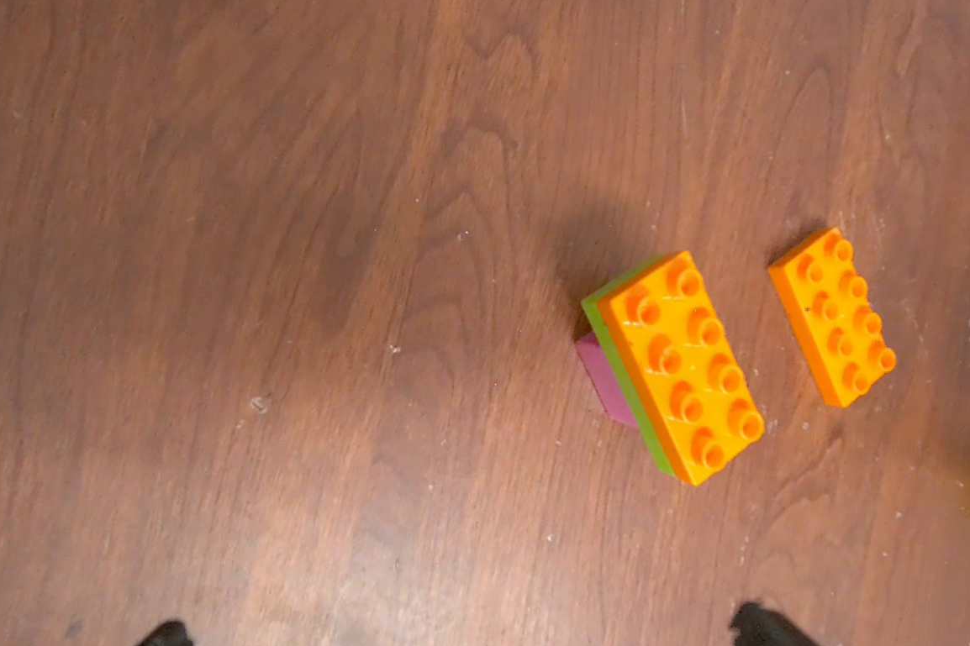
Prompt: Which has the lower depth value, the partly built carrot or the loose orange brick?
[A] the loose orange brick [B] the partly built carrot
Response: B

Prompt: longest dimension the loose orange brick
[A] 1.3 in [B] 2.5 in
Response: B

